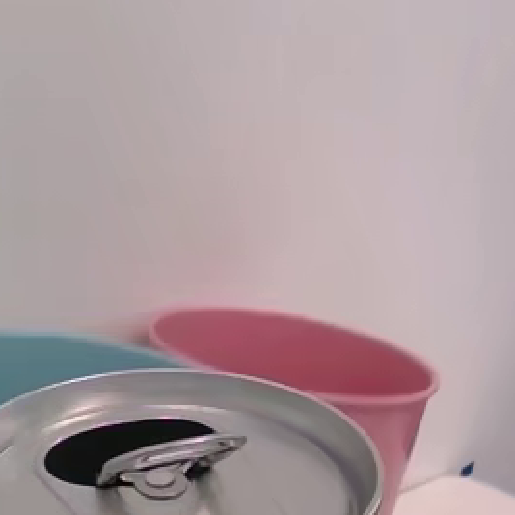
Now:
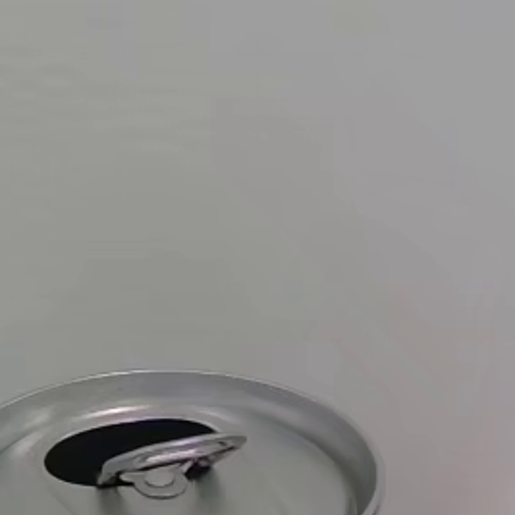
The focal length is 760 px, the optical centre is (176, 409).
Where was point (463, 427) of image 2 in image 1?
[230, 193]
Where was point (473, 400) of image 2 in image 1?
[236, 175]
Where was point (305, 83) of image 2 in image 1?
out of view
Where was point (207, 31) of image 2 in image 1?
out of view
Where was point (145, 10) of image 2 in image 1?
out of view
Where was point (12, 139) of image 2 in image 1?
out of view
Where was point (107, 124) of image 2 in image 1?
out of view
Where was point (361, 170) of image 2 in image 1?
out of view
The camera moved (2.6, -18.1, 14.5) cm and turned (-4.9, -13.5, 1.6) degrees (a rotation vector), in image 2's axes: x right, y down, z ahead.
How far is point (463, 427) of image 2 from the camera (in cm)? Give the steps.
Same point in image 1: (230, 193)
Lens distortion: small
Corrected for the turn = (230, 193) rotated by (4.9, 13.5, -1.6) degrees = (413, 104)
Parallax in y = 104 - 427 = -323 px
Pixels from centre = 104 - 409 = -305 px
Depth = (focal length · move down - pixels from centre · move ahead) / parallax = (760 · (-18.1) - (-305) · 14.5) / (-323) = (-13756 - (-4422.5)) / (-323) = -9333.5 / (-323) = 28.9 cm
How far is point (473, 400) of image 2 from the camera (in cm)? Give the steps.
Same point in image 1: (236, 175)
Lens distortion: small
Corrected for the turn = (236, 175) rotated by (4.9, 13.5, -1.6) degrees = (420, 84)
Parallax in y = 84 - 400 = -316 px
Pixels from centre = 84 - 409 = -325 px
Depth = (focal length · move down - pixels from centre · move ahead) / parallax = (760 · (-18.1) - (-325) · 14.5) / (-316) = (-13756 - (-4712.5)) / (-316) = -9043.5 / (-316) = 28.6 cm
